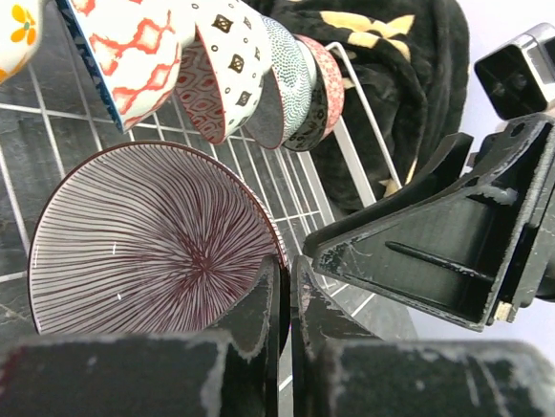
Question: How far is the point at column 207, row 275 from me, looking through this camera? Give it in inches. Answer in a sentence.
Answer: The point at column 207, row 275 sits 6.6 inches from the camera.

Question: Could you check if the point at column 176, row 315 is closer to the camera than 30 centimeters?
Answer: yes

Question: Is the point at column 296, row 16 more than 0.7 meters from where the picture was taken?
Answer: no

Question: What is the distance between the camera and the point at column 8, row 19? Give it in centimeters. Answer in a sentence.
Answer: Measured from the camera, the point at column 8, row 19 is 13.0 centimeters away.

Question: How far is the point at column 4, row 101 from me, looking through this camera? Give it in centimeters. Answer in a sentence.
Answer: In camera coordinates, the point at column 4, row 101 has a depth of 23.2 centimeters.

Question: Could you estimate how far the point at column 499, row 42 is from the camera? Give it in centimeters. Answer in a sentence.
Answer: The distance from the camera to the point at column 499, row 42 is 62.8 centimeters.

